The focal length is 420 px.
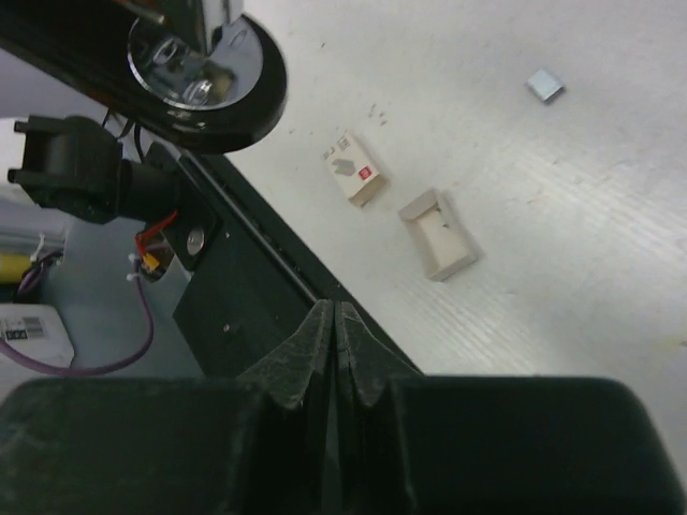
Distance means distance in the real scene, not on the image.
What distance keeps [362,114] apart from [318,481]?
304mm

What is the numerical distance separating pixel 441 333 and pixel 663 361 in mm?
111

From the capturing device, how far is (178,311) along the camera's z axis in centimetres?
45.0

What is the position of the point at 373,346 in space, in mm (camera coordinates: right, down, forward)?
(7, 21, 99)

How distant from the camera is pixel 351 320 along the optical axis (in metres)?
0.12

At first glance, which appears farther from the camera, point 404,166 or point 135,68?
point 404,166

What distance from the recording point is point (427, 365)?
0.27 m

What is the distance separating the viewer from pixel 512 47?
261 mm

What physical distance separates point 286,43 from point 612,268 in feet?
1.14

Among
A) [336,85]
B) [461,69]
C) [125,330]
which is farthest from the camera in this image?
[125,330]

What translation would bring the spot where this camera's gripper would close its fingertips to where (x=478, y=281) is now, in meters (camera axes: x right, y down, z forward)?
(0.085, -0.003, 0.104)

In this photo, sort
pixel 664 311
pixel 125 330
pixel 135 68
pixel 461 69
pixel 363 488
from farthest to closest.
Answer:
pixel 125 330, pixel 461 69, pixel 664 311, pixel 135 68, pixel 363 488

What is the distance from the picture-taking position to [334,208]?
33.5 centimetres

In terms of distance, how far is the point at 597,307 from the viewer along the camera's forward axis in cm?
21.2

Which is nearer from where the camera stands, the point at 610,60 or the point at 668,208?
the point at 668,208

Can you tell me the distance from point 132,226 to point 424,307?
1.442 ft

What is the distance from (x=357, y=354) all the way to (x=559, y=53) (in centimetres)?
23.8

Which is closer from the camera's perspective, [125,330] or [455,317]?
[455,317]

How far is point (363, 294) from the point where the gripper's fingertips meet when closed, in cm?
15.7

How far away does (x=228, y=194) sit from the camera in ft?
1.42

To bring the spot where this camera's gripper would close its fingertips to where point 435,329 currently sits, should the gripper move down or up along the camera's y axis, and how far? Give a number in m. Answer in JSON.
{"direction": "down", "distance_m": 0.028}

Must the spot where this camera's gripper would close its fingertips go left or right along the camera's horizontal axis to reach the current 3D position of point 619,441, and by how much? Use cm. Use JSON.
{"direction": "right", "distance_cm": 2.3}

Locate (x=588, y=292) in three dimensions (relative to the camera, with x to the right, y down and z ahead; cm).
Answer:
(12.7, 1.9, 21.5)

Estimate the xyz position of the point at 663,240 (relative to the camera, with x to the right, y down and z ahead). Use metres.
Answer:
(0.154, -0.007, 0.199)

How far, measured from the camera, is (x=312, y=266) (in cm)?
34.3

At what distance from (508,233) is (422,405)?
0.23 meters

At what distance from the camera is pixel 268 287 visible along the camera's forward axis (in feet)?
1.21
